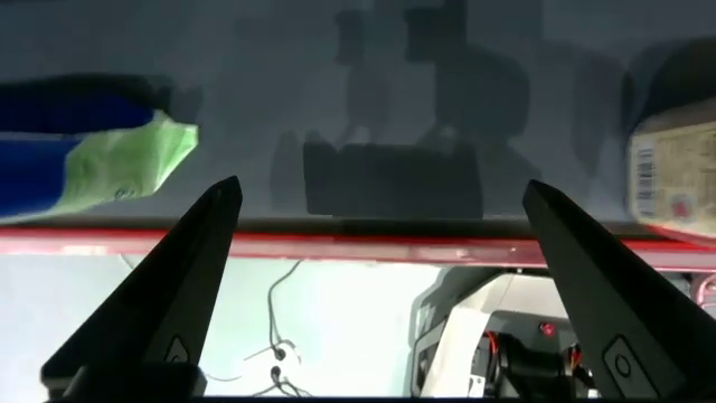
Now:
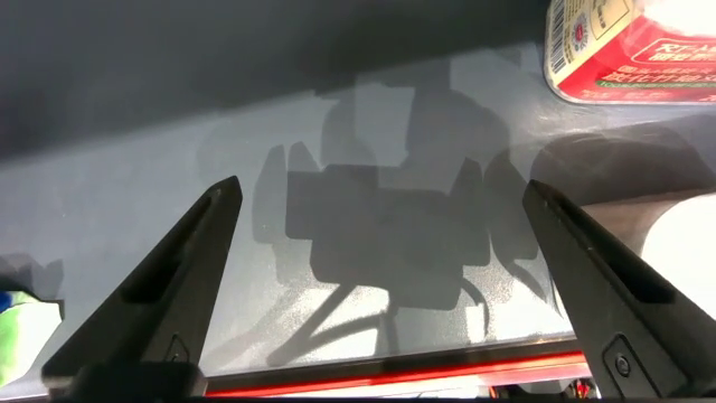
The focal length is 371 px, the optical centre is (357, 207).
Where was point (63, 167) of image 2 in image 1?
out of view
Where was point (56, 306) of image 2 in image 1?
[191, 132]
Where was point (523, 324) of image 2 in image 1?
hidden
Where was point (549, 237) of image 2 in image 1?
on the gripper
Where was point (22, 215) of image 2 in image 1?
[163, 37]
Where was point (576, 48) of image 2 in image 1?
out of view
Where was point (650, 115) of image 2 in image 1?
out of view
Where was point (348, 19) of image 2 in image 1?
out of view
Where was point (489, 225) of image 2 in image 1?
[656, 110]
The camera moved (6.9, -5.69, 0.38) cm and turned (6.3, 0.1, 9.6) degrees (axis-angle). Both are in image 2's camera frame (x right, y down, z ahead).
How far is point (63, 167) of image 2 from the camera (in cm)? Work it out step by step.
Same point in image 1: out of view, so can't triangulate
Estimated depth ≈ 20.6 cm
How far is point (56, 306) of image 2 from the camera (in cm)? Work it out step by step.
Same point in image 1: (191, 132)
Lens distortion: small
Corrected for the turn = (191, 132) rotated by (-6.3, -0.1, -9.6) degrees = (186, 202)
Parallax in x = 186 - 56 = 130 px
Pixels from centre = 186 - 357 = -171 px
Depth = (focal length × move right - pixels from centre × move ahead) / parallax = (371 × 6.9 - (-171) × 0.38) / 130 = (2559.9 - (-64.98)) / 130 = 2624.88 / 130 = 20.2 cm
